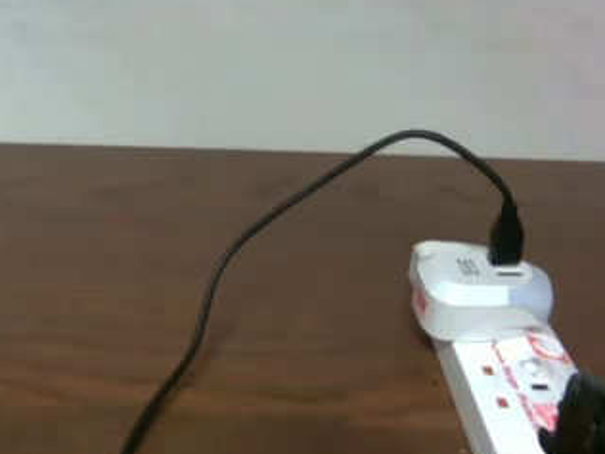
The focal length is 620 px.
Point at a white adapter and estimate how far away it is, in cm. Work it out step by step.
Pixel: (483, 303)
Endpoints: (458, 410), (572, 366)
Apparent size = √((572 − 458)² + (410 − 366)²) = 122 px
True size ≈ 6.6 cm
Distance = focal length × true size / apparent size = 620 × 6.6 / 122 = 33.5 cm
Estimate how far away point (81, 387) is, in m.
0.345
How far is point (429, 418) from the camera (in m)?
0.326
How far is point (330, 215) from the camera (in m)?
0.517
